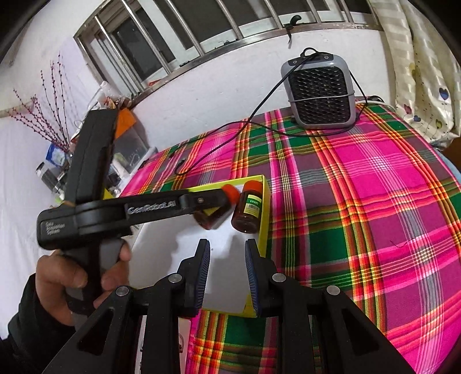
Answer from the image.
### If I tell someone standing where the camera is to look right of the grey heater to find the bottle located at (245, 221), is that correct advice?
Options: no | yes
no

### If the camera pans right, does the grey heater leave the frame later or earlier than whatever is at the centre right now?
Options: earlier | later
later

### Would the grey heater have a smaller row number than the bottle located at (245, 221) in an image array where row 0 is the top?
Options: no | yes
yes

